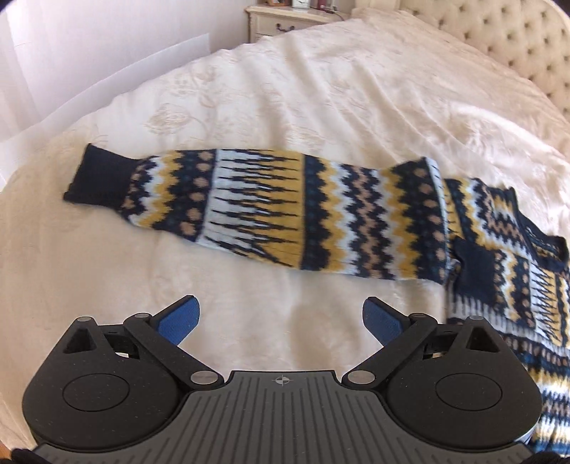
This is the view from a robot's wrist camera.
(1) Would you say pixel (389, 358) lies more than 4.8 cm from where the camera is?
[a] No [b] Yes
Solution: b
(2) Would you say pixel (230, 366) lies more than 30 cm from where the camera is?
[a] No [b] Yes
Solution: a
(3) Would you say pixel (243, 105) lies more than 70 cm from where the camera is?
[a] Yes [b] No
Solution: b
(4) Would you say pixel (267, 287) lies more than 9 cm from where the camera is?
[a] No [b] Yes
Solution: b
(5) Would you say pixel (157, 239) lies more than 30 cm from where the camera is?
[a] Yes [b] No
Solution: b
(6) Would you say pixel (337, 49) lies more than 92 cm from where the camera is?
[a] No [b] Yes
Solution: a
